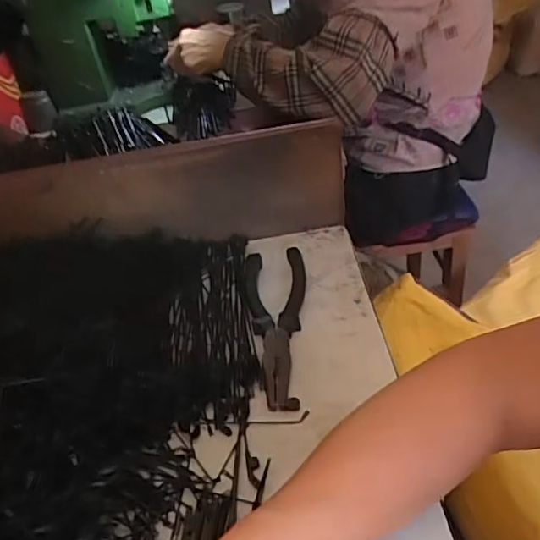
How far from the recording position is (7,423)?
0.360 meters

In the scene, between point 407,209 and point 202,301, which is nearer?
point 202,301

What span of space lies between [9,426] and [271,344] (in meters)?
0.200

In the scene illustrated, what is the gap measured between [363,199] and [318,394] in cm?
63.5

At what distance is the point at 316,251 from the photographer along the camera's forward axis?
0.568m

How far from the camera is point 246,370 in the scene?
1.431 ft

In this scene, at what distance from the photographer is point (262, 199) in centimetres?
58.4

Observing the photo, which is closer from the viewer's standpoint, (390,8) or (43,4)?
(390,8)

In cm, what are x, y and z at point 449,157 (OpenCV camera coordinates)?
(31.5, -19.6, 95.8)

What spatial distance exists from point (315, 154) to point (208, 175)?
0.369 feet

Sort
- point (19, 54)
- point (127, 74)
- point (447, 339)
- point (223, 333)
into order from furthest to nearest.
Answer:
point (127, 74) > point (19, 54) > point (447, 339) > point (223, 333)

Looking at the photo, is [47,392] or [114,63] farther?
[114,63]

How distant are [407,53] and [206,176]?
17.63 inches

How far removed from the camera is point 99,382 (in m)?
0.392

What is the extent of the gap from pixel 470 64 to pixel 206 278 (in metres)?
0.610

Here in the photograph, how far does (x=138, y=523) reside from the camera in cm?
35.2

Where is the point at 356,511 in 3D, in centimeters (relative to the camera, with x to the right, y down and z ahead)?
(4.3, 12.1, 27.4)

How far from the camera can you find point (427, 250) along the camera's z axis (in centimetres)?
106.7

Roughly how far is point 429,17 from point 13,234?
63.7 cm

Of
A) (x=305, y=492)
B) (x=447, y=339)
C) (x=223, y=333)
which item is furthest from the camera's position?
(x=447, y=339)

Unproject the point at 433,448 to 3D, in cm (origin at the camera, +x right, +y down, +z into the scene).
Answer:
(8.6, 9.3, 28.7)

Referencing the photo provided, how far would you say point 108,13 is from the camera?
0.942 metres

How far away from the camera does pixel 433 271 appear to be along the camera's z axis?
1.133 metres
